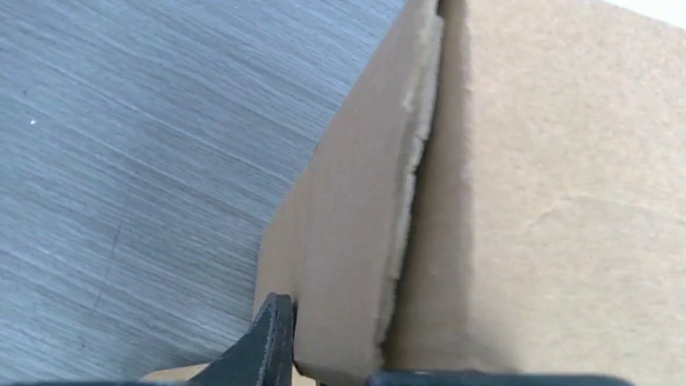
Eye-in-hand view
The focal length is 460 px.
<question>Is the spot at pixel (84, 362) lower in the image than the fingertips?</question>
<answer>yes</answer>
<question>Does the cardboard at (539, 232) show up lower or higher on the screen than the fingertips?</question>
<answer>higher</answer>
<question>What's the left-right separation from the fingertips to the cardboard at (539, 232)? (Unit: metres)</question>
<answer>0.036 to the right</answer>
